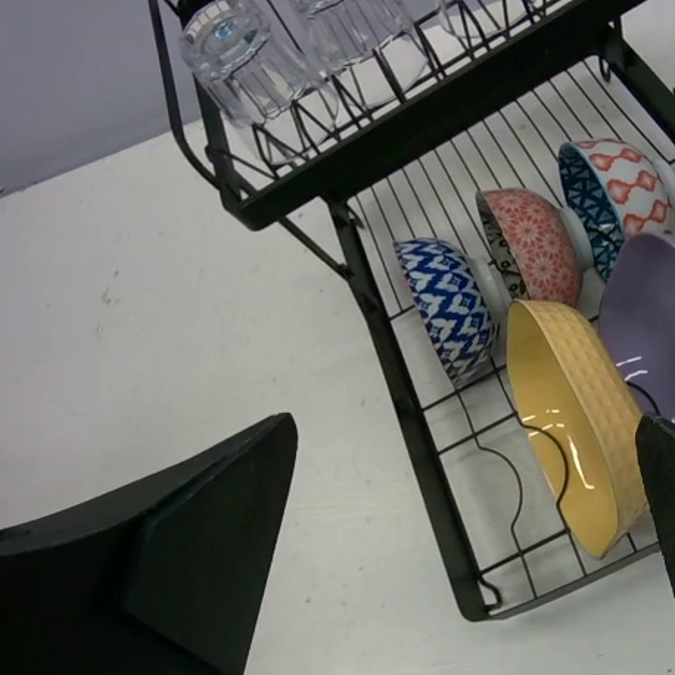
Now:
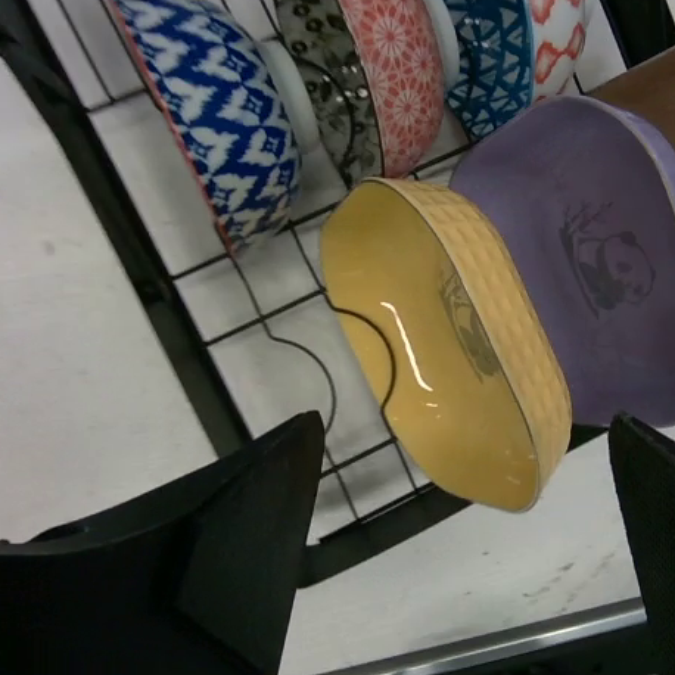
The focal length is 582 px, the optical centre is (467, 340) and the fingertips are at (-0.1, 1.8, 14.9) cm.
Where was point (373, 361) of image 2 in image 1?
[551, 467]
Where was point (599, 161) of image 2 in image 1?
out of view
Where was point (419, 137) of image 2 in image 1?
[557, 288]
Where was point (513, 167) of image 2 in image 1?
[636, 299]
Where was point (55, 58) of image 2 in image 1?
[375, 289]
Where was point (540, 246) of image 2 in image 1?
[671, 359]
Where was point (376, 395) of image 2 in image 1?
[554, 494]
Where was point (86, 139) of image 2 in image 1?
[386, 333]
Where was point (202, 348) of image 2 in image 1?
[435, 456]
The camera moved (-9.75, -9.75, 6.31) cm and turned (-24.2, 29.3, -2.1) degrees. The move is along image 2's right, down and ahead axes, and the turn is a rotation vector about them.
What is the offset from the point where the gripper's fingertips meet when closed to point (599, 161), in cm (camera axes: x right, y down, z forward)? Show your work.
Match in image 1: out of view, so can't triangulate
Estimated depth ≈ 24.2 cm
Right of the camera = (x − centre x) × depth / focal length = (599 − 467) × 24.2 / 582 = 5.5 cm
Down from the camera = (y − centre y) × depth / focal length = (161 − 340) × 24.2 / 582 = -7.4 cm
Offset = (right, down, depth) − fingertips = (5.5, -7.4, 24.2) − (-0.1, 1.8, 14.9) = (5.6, -9.2, 9.3) cm
Between the fingers? no
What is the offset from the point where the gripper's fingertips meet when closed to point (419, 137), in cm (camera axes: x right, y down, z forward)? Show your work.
Match in image 1: (557, 288)
Lens distortion: small
With the camera's turn undone = (557, 288) rotated by (24.2, -29.3, 2.1) degrees = (242, -7)
Parallax in x = 242 − 419 = -177 px
Pixels from centre = 242 − 467 = -225 px
Depth = (focal length × move right − pixels from centre × move ahead) / parallax = (582 × (-9.75) − (-225) × 6.31) / (-177) = (-5674.5 − (-1419.75)) / (-177) = -4254.75 / (-177) = 24.0 cm
Right of the camera = (x − centre x) × depth / focal length = (419 − 467) × 24.0 / 582 = -2.0 cm
Down from the camera = (y − centre y) × depth / focal length = (137 − 340) × 24.0 / 582 = -8.4 cm
Offset = (right, down, depth) − fingertips = (-2.0, -8.4, 24.0) − (-0.1, 1.8, 14.9) = (-1.9, -10.2, 9.1) cm
Between the fingers? no
